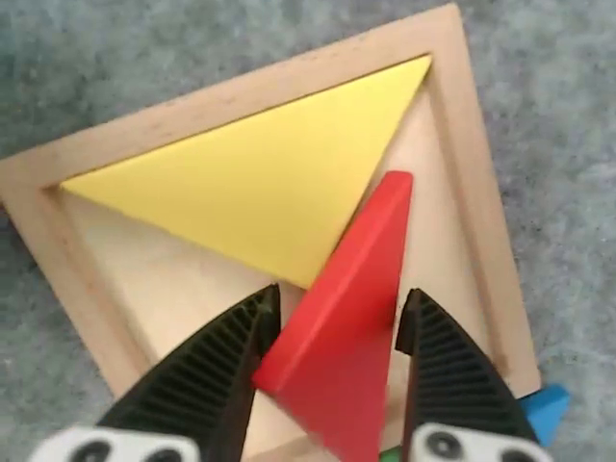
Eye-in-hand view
(1) Need depth of the large yellow triangle at (251, 184) from the camera. Answer in meters.
Solution: 0.114
(2) Is it the case that point (549, 345) lies farther from the camera than point (115, 266)? Reply YES or NO.
Solution: YES.
(3) In the actual world, point (66, 108) is how far from the large yellow triangle at (251, 184) in meters?
Solution: 0.051
